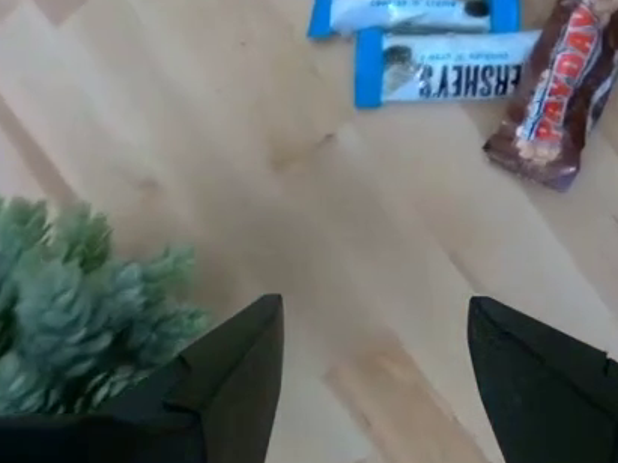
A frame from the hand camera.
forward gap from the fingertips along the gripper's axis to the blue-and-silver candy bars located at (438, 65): 131 mm
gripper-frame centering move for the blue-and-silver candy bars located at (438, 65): Right: 36 mm, up: 51 mm
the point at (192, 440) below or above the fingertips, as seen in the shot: Below
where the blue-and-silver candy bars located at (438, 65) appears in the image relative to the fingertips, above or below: Above
